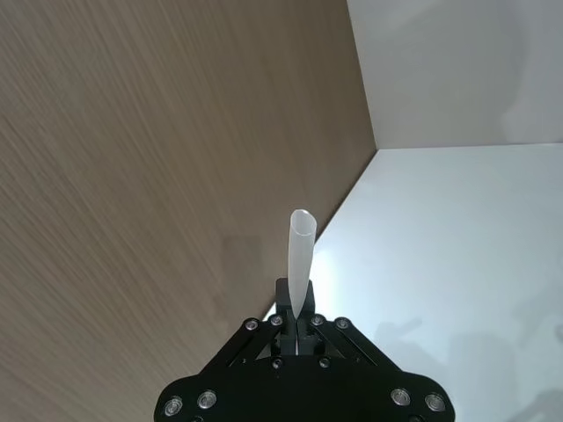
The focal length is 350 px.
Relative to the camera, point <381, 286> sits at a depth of 47.3 centimetres.
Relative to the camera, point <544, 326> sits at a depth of 35.5 centimetres.
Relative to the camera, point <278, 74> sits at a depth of 47.1 centimetres.
